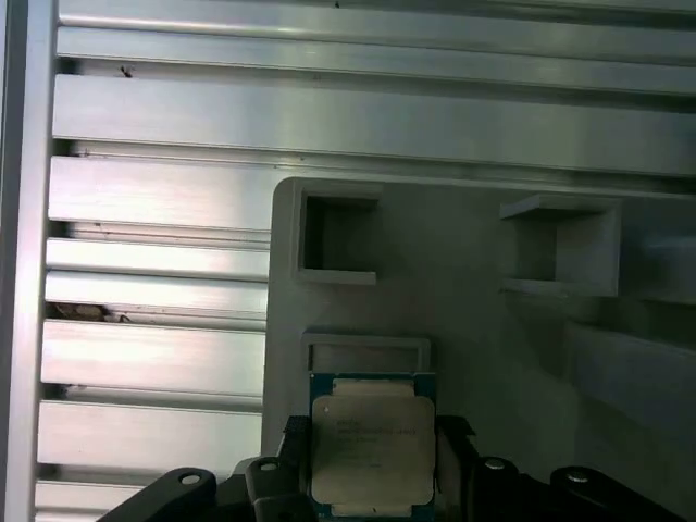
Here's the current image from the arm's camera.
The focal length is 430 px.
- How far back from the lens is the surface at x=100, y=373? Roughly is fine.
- 0.21 metres
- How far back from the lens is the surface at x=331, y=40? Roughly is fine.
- 0.21 metres
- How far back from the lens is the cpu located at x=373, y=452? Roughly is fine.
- 0.15 metres
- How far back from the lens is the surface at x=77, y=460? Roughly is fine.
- 0.21 metres
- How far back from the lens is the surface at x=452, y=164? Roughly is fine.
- 0.21 metres
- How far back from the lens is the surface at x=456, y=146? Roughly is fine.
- 0.21 metres
